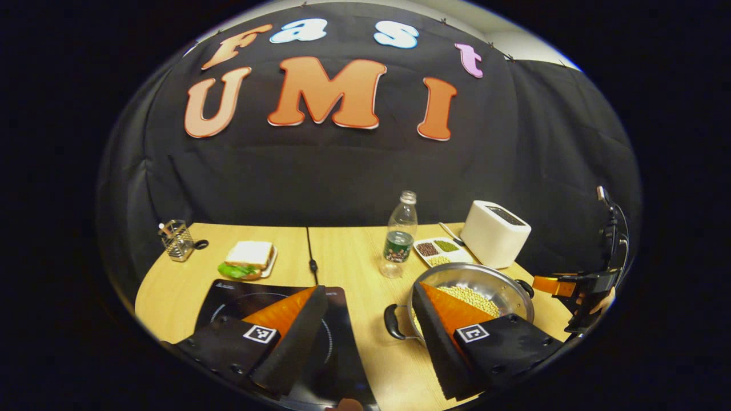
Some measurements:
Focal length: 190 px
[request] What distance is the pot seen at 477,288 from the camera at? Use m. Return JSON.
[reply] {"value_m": 0.34}
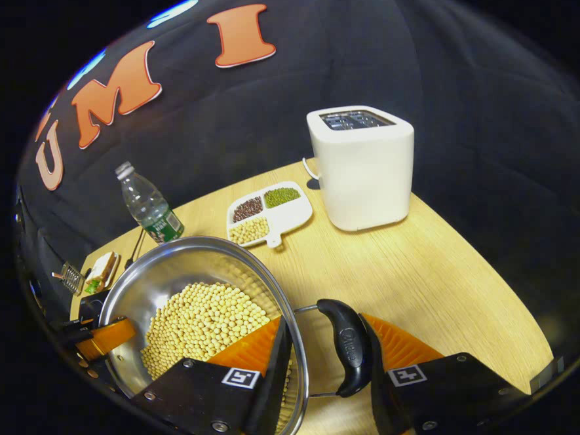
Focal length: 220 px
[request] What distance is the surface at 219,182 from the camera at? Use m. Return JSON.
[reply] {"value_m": 0.62}
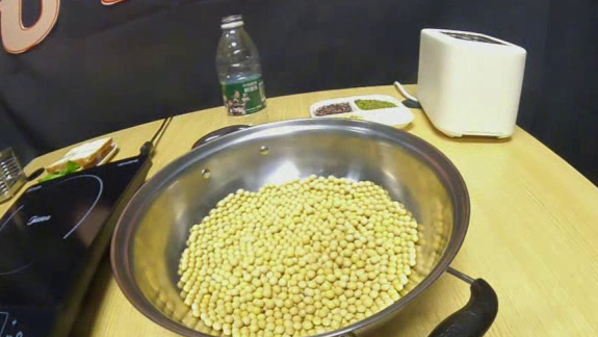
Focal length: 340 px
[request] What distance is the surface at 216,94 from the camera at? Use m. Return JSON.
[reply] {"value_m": 0.78}
